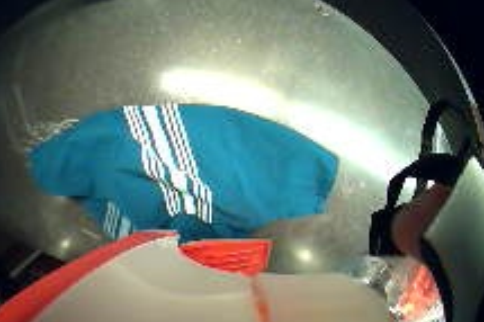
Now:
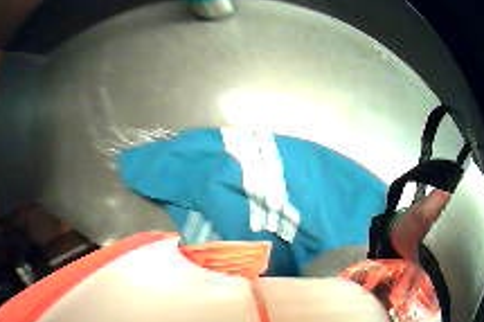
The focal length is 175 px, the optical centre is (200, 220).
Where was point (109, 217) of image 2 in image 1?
[39, 221]
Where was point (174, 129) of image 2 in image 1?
[82, 117]
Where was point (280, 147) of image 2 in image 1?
[187, 118]
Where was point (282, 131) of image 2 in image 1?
[192, 100]
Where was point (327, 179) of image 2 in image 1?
[248, 147]
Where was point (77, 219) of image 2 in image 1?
[15, 228]
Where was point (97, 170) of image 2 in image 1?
[19, 173]
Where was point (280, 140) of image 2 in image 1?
[186, 110]
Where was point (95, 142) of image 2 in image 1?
[13, 144]
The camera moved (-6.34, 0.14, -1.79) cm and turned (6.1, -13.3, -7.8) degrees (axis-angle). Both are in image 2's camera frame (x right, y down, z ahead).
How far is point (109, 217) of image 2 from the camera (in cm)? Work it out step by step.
Same point in image 1: (39, 221)
Lens distortion: too large to triangulate
Estimated depth ~ 41.1 cm
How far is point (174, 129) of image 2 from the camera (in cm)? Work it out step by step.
Same point in image 1: (82, 117)
Lens distortion: too large to triangulate
Estimated depth ~ 27.7 cm
